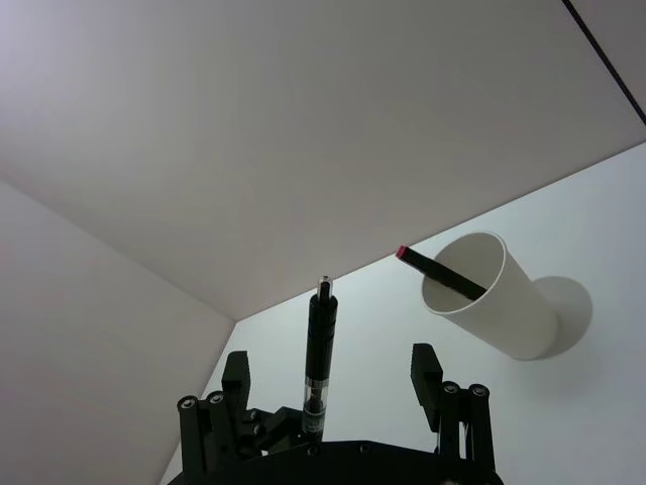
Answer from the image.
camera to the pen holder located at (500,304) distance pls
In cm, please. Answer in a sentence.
It's 32.1 centimeters away.
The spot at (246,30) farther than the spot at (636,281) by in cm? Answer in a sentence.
I'd say 10.4 centimeters.
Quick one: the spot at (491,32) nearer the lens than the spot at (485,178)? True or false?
true
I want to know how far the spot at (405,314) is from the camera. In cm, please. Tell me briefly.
56.5 centimeters.
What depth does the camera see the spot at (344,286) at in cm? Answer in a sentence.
It's 73.4 centimeters away.
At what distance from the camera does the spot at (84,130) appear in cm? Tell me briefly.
Maybe 64.4 centimeters.
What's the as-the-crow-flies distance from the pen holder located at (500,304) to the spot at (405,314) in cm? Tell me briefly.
Estimated: 25.1 centimeters.
